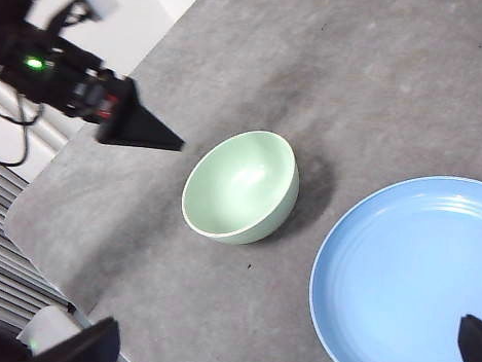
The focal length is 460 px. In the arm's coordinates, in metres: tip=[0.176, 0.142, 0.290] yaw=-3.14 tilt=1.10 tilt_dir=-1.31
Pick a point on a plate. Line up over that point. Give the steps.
Plate: at (437, 284)
Going straight down, the gripper lands: below the image
Error right in the image ≈ 0.012 m
Error up in the image ≈ 0.147 m
Image right, in the arm's axes = (cos(yaw), sin(yaw)) = (cos(-3.14), sin(-3.14)) = (-1.000, -0.002)
Image up, in the arm's axes = (-sin(yaw), cos(yaw)) = (0.002, -1.000)
Move = error right × image right + error up × image up = 0.012 × (-1.000, -0.002) + 0.147 × (0.002, -1.000) = (-0.012, -0.147) m
Goal = tip + move = (0.176, 0.142) + (-0.012, -0.147) = (0.164, -0.005) m
Length of the move = √((-0.012)² + (-0.147)²) = 0.147 m
Lined up before the move (within 0.02 m)? 0.147 ≥ 0.02, so no
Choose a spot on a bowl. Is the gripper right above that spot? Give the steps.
Bowl: at (241, 185)
Going straight down, the gripper lands: below the image
Error right in the image ≈ -0.181 m
Error up in the image ≈ 0.320 m
Image right, in the arm's axes = (cos(yaw), sin(yaw)) = (cos(-3.14), sin(-3.14)) = (-1.000, -0.002)
Image up, in the arm's axes = (-sin(yaw), cos(yaw)) = (0.002, -1.000)
Move = error right × image right + error up × image up = -0.181 × (-1.000, -0.002) + 0.320 × (0.002, -1.000) = (0.182, -0.320) m
Goal = tip + move = (0.176, 0.142) + (0.182, -0.320) = (0.358, -0.178) m
Length of the move = √(0.182² + (-0.320)²) = 0.368 m
Lined up (within 0.02 m)? 0.368 ≥ 0.02, so no
